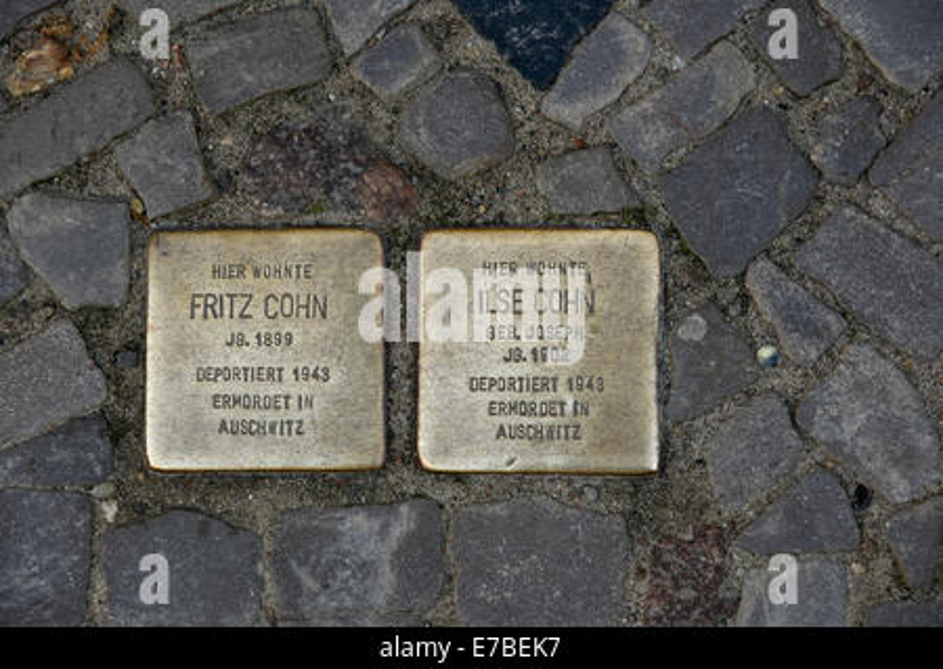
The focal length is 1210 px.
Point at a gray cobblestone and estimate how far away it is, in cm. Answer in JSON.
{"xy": [537, 565], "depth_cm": 49.5}
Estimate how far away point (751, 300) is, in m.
0.49
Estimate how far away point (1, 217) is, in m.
0.50
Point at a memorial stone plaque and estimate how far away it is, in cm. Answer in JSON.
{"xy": [262, 351], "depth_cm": 49.2}
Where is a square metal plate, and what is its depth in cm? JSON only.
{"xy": [539, 351], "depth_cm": 48.9}
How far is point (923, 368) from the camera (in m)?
0.49
